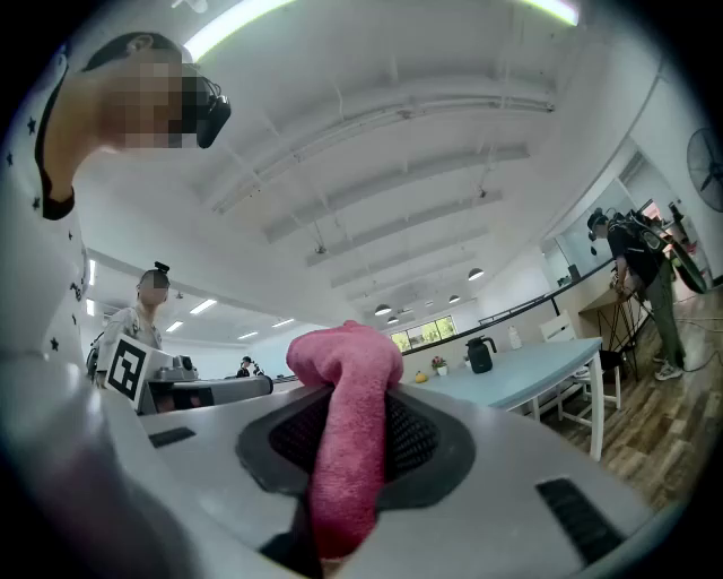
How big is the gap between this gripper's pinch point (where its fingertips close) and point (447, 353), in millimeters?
1412

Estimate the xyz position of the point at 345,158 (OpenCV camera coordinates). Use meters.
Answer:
(-0.232, -1.950, 2.059)

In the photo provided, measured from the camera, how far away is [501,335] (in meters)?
1.168

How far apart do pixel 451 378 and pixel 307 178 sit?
2.943 metres

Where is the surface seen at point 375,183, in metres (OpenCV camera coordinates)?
(0.241, -1.887, 2.589)

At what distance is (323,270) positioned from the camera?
15.880 feet

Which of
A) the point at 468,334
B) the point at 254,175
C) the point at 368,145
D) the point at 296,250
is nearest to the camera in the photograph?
the point at 468,334

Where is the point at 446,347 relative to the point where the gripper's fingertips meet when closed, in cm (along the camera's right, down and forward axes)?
(69.9, 37.3, 116.4)

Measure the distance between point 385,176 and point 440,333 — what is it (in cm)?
530.2

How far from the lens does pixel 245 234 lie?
2624 mm

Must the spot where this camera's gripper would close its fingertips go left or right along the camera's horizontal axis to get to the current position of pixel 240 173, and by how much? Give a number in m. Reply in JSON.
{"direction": "left", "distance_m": 1.474}

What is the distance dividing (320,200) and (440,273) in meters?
5.203

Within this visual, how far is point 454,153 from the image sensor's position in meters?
2.213

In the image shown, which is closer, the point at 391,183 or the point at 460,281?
the point at 391,183

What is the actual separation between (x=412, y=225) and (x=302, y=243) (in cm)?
259.7

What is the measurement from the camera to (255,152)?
1.391 m

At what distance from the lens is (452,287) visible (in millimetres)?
6186

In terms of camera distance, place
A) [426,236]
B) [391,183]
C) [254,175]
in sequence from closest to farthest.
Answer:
[254,175] < [391,183] < [426,236]

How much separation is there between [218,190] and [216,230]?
0.681 meters

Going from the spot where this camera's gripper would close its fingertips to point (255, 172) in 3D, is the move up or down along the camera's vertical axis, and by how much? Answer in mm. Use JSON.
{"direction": "up", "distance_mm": 1541}

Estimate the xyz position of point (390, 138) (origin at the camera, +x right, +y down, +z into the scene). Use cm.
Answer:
(40.6, -219.8, 188.5)

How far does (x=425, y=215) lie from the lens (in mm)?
3746

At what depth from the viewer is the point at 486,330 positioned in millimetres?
1218

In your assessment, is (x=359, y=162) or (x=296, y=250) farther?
(x=296, y=250)

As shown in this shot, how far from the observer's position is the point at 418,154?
2.194 meters

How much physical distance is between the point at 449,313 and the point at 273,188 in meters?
6.330
